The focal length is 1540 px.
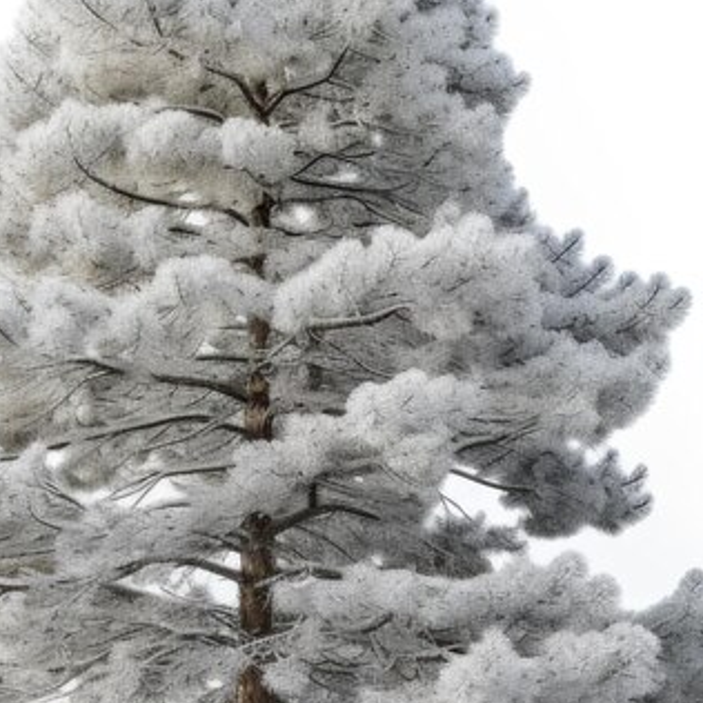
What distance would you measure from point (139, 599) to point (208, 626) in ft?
1.96

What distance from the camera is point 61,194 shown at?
1275 centimetres

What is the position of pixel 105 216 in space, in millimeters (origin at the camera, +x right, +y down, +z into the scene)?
(-1917, -1051, 11947)

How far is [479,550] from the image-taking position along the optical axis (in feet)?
47.0

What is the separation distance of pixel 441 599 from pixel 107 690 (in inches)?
119

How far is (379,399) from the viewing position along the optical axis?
1045 cm

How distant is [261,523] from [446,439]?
247 cm

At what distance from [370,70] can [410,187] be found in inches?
49.1

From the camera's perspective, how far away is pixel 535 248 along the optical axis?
39.9ft

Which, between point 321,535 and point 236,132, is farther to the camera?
point 321,535

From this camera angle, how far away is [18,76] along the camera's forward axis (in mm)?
13191

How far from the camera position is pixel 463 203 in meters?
13.9

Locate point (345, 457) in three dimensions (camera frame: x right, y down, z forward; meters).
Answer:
(-0.04, 0.82, 11.96)

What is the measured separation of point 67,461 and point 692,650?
18.7 ft

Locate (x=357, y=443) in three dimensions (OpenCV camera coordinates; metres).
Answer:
(0.04, 0.68, 11.35)

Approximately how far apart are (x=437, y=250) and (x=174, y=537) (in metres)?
3.00

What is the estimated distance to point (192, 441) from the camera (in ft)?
46.0

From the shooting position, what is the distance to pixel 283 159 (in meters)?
12.2

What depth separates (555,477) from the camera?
13.9 metres
